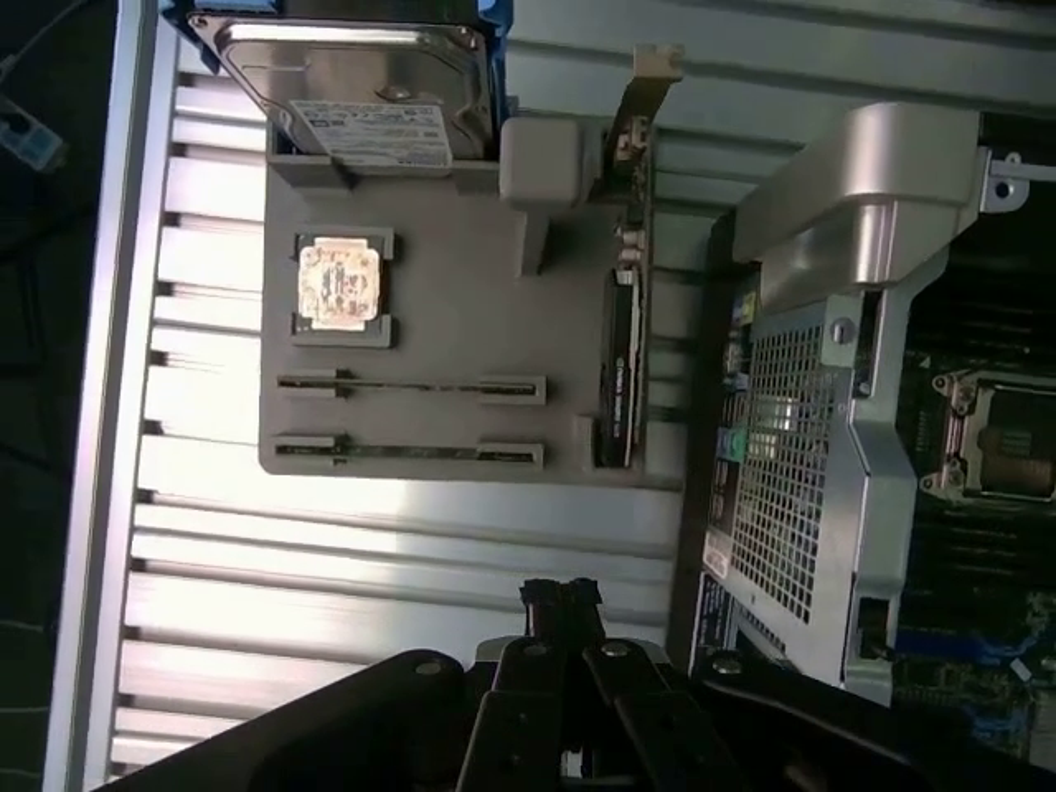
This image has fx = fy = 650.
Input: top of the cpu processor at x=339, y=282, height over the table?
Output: Its top is 1 in up.
